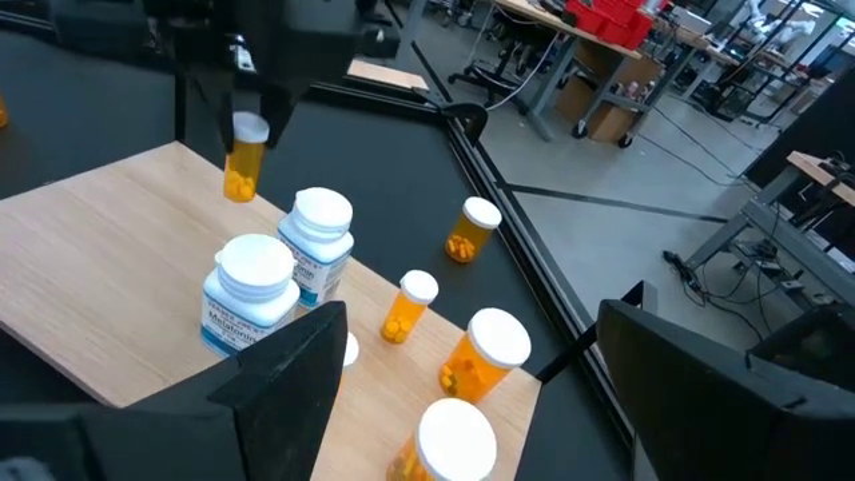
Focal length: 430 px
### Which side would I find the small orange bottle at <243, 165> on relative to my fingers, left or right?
Left

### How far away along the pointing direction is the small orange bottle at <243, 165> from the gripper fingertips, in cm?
Approx. 20.2 centimetres

